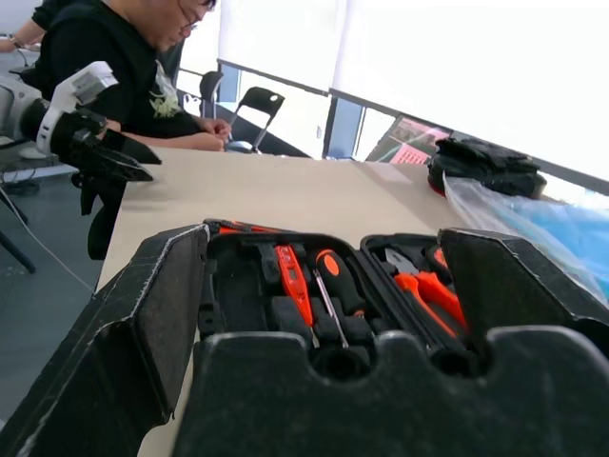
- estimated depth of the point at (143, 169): 456 mm
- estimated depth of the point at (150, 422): 66 mm
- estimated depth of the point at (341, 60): 1659 mm
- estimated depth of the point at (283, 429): 39 mm
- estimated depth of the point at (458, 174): 623 mm
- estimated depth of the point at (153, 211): 421 mm
